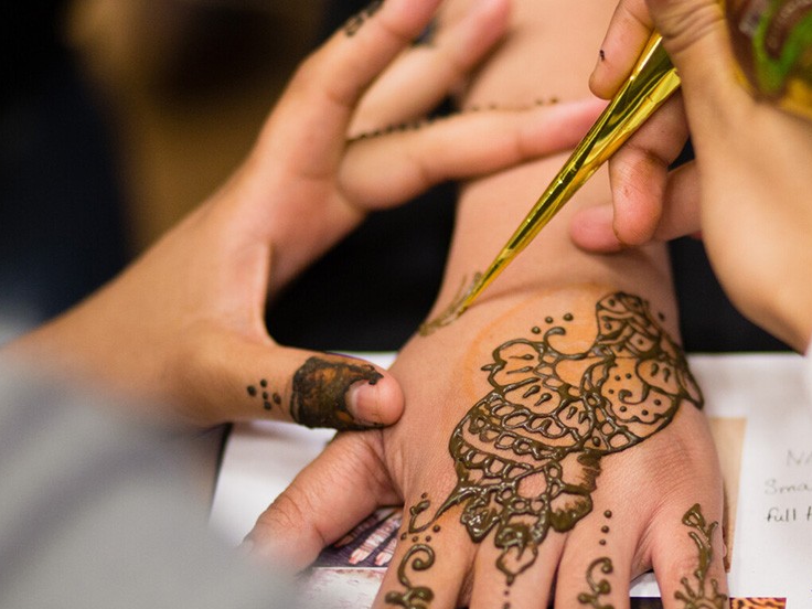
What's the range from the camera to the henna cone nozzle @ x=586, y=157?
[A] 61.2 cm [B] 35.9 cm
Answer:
A
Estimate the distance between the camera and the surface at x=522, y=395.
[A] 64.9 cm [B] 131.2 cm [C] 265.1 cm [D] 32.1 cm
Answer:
A
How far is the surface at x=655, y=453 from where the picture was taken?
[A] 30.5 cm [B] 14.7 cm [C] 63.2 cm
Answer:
C
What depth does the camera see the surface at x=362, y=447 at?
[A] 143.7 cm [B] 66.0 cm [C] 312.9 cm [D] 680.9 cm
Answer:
B
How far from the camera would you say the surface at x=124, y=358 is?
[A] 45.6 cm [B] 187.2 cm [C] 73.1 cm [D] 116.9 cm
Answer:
C
